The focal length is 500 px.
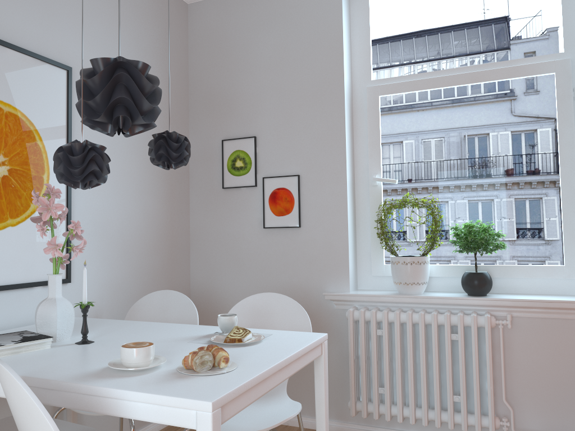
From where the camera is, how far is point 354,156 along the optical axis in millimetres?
3103

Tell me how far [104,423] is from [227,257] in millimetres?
1187

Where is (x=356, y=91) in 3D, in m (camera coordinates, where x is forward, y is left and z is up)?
(3.12, -0.52, 0.75)

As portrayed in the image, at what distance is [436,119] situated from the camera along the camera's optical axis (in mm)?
2904

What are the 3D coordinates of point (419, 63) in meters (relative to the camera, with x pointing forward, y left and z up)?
(2.99, -0.88, 0.88)

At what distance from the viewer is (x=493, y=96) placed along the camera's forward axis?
278 centimetres

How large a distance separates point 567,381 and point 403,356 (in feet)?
2.58

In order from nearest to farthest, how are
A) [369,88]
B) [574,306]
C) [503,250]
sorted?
1. [574,306]
2. [503,250]
3. [369,88]

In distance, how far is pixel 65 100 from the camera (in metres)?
2.41

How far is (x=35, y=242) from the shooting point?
222 centimetres

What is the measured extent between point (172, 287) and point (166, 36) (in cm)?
161

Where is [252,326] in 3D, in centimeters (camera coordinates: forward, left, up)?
(233, 9, -55)

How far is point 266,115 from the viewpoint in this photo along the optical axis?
3.17 meters

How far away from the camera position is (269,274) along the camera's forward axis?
3.11 metres

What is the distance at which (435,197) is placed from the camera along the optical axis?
2886 mm

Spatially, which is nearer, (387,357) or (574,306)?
(574,306)

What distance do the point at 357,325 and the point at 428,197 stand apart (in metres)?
0.85

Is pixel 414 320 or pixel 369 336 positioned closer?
pixel 414 320

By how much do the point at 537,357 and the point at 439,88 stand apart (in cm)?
154

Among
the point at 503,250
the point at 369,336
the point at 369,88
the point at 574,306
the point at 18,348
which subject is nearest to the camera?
the point at 18,348

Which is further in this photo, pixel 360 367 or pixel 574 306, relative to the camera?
pixel 360 367

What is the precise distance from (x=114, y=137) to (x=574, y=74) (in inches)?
97.9

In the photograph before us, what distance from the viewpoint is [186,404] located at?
1125 mm
